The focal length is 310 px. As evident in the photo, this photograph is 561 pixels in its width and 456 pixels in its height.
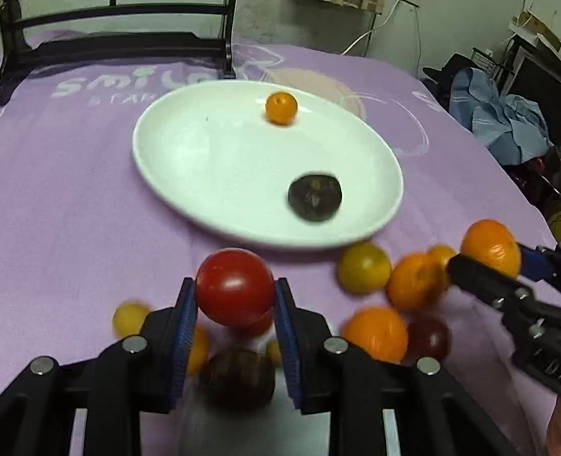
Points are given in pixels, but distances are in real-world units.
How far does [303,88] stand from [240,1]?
70.7cm

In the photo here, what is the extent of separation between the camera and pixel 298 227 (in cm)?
24.7

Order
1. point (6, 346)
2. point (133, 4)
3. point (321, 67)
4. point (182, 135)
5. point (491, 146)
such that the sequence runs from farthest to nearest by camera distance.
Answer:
1. point (491, 146)
2. point (321, 67)
3. point (133, 4)
4. point (182, 135)
5. point (6, 346)

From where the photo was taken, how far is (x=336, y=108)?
1.175ft

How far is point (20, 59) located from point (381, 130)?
0.550m

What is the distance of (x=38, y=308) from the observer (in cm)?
15.1

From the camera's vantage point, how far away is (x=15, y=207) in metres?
0.189

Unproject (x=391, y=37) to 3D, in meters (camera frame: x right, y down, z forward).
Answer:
(0.483, -0.754, 1.048)

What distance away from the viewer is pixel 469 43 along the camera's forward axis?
1088 mm

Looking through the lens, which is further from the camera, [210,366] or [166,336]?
[210,366]

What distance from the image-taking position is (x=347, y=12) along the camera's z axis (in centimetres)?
93.9

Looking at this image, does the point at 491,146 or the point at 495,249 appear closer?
the point at 495,249

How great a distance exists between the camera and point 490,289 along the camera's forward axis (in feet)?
0.414

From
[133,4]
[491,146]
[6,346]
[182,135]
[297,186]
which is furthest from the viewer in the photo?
[491,146]

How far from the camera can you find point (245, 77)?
0.433 m

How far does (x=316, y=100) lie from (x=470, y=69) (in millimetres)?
965

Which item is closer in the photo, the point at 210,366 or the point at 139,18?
the point at 210,366

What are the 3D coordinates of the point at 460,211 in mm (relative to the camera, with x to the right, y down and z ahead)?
(213, -15, 323)

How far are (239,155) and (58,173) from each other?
6.89 inches

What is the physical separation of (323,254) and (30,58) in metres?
0.492

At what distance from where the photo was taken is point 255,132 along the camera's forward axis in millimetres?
327

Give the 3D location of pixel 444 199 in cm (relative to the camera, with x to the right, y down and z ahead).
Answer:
(19.4, -3.0, 33.0)

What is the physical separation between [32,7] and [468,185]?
4.140ft
